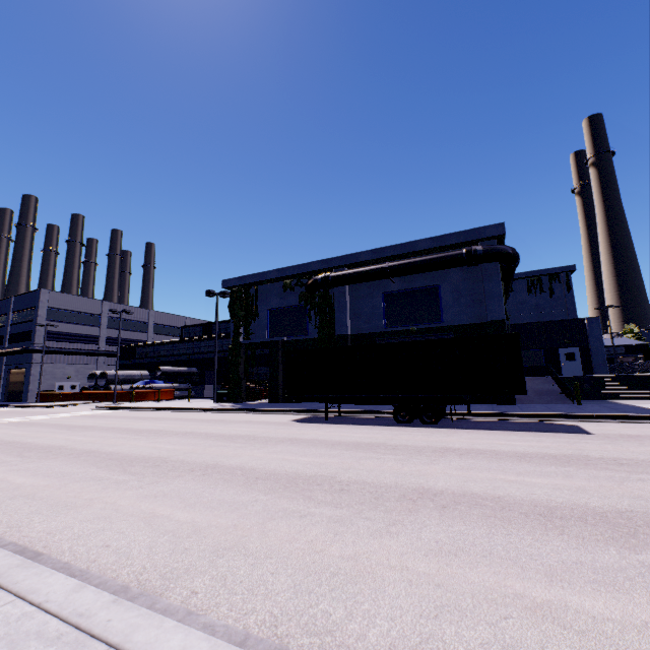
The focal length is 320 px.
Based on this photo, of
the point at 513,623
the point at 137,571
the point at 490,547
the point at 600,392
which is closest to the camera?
the point at 513,623

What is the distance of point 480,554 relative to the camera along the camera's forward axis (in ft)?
12.1

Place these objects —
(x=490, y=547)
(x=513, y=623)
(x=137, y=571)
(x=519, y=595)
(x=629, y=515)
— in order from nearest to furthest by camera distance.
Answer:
(x=513, y=623) < (x=519, y=595) < (x=137, y=571) < (x=490, y=547) < (x=629, y=515)

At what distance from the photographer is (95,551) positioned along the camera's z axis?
3.96m

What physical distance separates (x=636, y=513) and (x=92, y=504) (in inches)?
333

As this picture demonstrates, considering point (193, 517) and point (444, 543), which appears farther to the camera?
point (193, 517)

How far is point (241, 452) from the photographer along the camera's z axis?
9.32 metres

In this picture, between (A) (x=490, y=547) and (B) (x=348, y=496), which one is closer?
(A) (x=490, y=547)

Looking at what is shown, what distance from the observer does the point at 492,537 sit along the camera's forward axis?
4.03 m

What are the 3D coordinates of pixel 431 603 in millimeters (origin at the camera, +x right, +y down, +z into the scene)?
(945, 2481, 2893)

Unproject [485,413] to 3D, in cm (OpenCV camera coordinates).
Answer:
(748, 413, 1510)

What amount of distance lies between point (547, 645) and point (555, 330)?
3365 cm

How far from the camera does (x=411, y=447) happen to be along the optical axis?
9.35m

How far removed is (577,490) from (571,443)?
4.62 meters

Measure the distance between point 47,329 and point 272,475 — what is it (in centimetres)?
5032

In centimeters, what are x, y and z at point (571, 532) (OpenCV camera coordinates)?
(311, 262, 411)

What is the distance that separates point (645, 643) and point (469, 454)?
20.1ft

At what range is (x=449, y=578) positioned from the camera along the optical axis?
325cm

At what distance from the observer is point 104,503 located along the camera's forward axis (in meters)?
5.60

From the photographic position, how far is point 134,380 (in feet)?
137

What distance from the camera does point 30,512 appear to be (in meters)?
5.28

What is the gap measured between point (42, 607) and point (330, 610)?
232 centimetres
